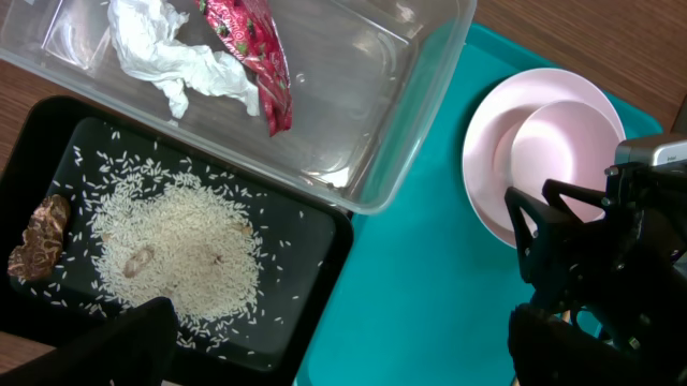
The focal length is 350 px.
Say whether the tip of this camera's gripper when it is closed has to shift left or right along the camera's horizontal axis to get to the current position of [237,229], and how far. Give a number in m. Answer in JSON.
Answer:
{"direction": "left", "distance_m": 0.099}

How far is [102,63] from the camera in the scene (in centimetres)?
29.8

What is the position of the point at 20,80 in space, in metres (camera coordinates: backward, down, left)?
(-0.296, -0.097, 0.278)

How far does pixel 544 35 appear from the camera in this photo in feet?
1.208

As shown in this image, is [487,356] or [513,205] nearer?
[513,205]

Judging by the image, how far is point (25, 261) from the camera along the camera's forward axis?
0.910ft

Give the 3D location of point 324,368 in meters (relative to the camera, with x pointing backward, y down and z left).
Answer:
(-0.345, 0.173, 0.021)

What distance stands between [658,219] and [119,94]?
40.4cm

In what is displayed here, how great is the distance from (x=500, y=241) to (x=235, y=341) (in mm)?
286

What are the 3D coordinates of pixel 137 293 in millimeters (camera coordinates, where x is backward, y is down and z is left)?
(-312, 90, 188)

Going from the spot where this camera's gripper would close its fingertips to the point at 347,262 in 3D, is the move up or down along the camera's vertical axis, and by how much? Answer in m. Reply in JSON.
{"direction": "down", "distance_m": 0.033}

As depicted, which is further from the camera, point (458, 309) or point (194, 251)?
point (458, 309)

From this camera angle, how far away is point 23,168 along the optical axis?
277 millimetres

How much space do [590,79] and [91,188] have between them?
0.514m

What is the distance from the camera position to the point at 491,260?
368 mm

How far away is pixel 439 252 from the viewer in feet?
1.176

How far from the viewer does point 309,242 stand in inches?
13.27

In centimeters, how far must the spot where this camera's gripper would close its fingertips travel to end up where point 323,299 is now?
24.5

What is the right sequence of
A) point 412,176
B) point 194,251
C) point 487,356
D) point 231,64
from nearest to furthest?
point 231,64 → point 194,251 → point 412,176 → point 487,356

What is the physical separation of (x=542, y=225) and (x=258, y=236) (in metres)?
0.237

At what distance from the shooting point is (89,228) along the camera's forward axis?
0.304 metres

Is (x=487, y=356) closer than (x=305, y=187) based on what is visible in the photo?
No

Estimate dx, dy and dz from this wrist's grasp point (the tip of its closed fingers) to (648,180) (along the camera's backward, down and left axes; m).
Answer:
(-0.097, -0.041, -0.170)

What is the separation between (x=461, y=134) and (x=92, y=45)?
34.6cm

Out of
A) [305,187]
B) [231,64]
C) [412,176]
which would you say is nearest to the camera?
[305,187]

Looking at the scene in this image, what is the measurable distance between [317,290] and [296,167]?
4.70 inches

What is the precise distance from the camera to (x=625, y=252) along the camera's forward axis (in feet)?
0.701
